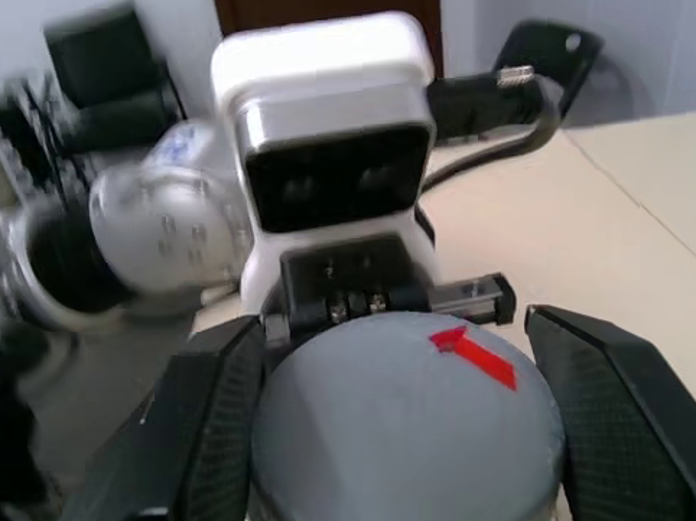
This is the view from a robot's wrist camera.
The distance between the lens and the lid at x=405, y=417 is 81 mm.
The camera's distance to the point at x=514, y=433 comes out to 79 mm.
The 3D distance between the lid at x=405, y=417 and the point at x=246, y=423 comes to 23 mm.
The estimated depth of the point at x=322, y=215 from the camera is 152 mm.
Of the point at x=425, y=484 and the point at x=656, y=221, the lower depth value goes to the point at x=425, y=484.
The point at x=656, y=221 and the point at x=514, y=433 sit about 491 mm from each other.
